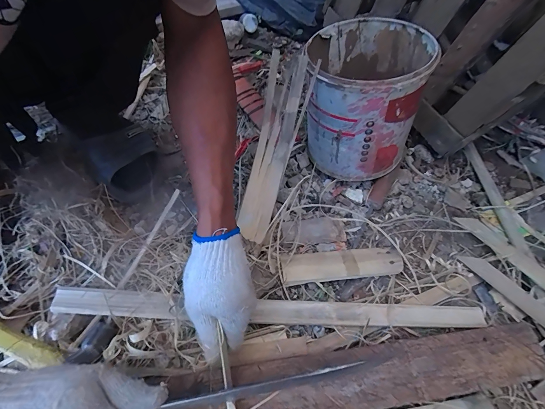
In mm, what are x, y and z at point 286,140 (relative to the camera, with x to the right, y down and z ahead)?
(21, -96, 434)

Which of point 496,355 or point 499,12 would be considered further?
point 499,12

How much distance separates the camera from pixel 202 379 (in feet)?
1.05

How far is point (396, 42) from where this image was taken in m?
0.47

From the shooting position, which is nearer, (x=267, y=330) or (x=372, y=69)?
(x=267, y=330)

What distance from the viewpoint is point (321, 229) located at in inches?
18.75

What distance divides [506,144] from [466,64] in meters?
0.28

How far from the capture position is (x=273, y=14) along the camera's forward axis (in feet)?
2.32

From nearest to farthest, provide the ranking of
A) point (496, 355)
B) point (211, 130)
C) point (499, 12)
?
point (211, 130)
point (496, 355)
point (499, 12)

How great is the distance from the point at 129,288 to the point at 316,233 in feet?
0.93

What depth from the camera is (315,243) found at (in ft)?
1.52

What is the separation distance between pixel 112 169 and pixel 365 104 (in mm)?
397

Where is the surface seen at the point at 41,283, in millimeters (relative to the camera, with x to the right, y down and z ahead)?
(-301, 102, 375)

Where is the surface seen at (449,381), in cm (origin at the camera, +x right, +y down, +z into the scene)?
(20.3, 20.3, 33.2)

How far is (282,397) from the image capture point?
12.38 inches

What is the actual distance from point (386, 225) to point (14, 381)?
0.49 m

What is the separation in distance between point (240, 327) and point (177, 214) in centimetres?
23.9

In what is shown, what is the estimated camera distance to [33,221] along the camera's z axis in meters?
0.40

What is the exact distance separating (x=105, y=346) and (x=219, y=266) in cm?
17.6

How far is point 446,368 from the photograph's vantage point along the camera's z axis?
1.111 feet

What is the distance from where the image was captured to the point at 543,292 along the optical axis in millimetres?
433

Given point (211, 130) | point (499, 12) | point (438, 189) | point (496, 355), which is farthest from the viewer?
point (438, 189)

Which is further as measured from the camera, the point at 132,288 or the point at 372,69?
the point at 372,69
